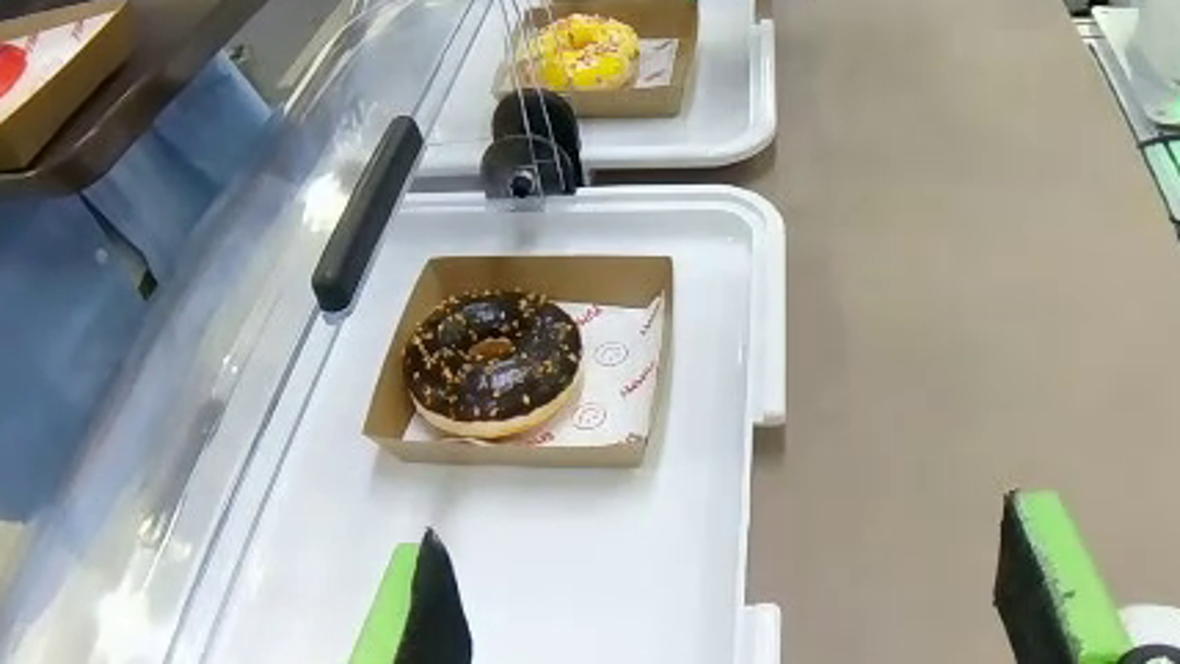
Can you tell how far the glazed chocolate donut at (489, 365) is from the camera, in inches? Around 19.6in
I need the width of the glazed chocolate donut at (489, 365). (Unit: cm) Around 9.0cm
